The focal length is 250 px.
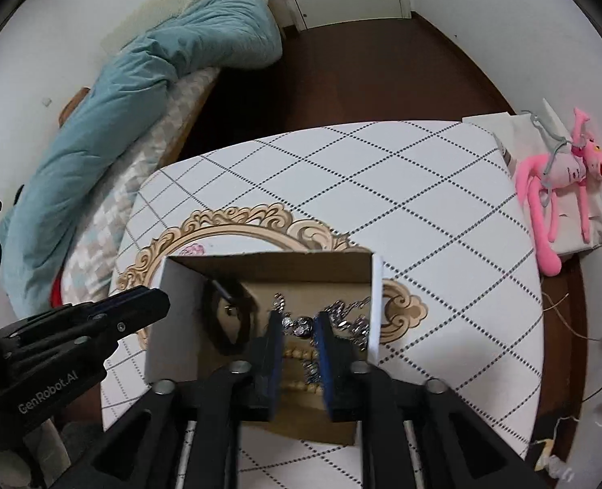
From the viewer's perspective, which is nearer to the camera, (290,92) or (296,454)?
(296,454)

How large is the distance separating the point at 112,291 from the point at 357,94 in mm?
1122

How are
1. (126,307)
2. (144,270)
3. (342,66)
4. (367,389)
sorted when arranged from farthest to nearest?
(342,66), (144,270), (126,307), (367,389)

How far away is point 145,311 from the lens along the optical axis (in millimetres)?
121

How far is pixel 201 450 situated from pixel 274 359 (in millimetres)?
45

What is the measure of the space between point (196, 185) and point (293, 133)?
0.502 feet

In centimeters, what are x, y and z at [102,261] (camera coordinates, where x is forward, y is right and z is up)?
(34.1, -35.5, -2.6)

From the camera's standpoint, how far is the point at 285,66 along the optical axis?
1216 mm

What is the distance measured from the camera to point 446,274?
18.8cm

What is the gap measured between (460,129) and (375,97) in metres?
0.847

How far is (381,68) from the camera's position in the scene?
982mm

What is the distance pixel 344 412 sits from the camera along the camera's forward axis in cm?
6.1

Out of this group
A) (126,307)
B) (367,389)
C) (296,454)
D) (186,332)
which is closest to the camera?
(367,389)

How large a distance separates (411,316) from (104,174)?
608mm

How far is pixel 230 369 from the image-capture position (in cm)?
7.2

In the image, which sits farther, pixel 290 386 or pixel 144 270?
pixel 144 270

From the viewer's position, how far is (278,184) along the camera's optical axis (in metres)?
0.277

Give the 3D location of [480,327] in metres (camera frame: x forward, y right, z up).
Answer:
(0.161, 0.151, -0.068)

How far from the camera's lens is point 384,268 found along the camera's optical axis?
0.680ft

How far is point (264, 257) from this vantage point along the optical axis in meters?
0.175

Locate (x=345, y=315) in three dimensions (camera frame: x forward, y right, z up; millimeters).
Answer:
(199, 37, -59)

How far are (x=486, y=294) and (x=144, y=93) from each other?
0.646m

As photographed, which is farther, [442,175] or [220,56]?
[220,56]
